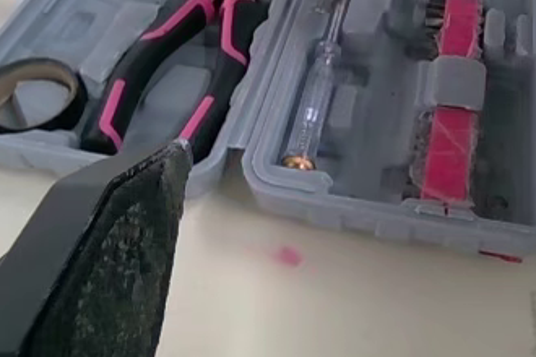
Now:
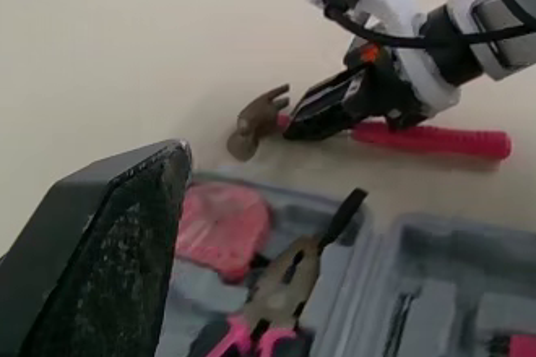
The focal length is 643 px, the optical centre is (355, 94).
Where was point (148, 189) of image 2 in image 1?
on the gripper
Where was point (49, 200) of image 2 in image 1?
on the gripper
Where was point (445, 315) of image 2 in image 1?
out of view
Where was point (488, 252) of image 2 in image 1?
out of view
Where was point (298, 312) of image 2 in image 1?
out of view
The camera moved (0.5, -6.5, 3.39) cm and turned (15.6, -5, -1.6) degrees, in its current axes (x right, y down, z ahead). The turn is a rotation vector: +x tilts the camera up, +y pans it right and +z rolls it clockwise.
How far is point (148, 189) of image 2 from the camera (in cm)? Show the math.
In image 1: it moves with the camera, so can't triangulate
Depth by eye ≈ 8.3 cm
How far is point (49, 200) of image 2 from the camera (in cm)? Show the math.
In image 1: it moves with the camera, so can't triangulate
Depth by eye ≈ 7.1 cm
